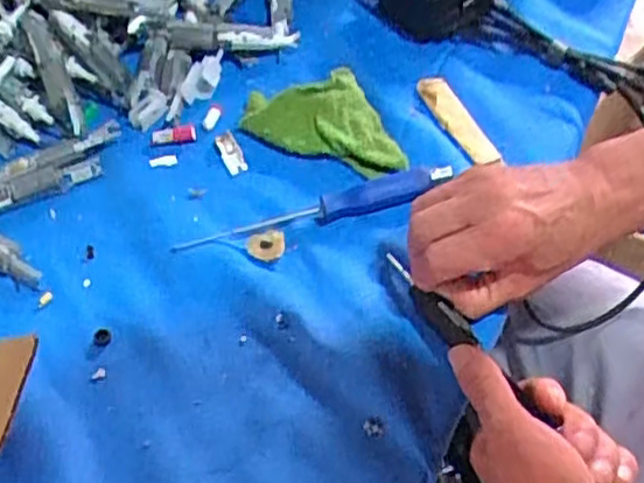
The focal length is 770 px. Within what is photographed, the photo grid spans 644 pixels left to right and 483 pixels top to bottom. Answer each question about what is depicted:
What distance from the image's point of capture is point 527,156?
1.750 feet

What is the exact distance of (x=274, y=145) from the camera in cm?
54.8

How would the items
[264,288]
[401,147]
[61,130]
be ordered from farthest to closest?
[61,130] → [401,147] → [264,288]

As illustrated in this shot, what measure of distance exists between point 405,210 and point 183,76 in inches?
8.71

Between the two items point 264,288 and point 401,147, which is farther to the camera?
point 401,147

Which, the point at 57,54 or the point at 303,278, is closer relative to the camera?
the point at 303,278

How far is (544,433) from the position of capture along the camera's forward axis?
1.223ft

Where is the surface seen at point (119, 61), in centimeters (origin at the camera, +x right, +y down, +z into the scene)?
(-16.0, -14.2, 60.4)

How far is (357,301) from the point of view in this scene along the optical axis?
18.52 inches

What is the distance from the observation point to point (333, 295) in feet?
1.561

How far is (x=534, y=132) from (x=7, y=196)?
0.373 m

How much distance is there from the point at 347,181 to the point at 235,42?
0.165 m

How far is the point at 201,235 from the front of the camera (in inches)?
20.16

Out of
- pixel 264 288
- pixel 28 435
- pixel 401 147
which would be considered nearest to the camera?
pixel 28 435

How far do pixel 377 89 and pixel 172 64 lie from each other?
0.163m

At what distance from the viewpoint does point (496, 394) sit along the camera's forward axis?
1.275 ft

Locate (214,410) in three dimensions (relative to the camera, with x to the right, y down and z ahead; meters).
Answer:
(-0.062, 0.098, 0.442)

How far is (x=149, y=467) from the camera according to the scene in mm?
426

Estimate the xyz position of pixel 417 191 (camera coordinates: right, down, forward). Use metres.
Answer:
(0.063, -0.033, 0.508)

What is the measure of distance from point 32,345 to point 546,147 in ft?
1.204

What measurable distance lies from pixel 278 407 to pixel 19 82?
0.334 metres

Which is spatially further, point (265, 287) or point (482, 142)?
point (482, 142)

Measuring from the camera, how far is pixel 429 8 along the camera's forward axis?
0.585 metres
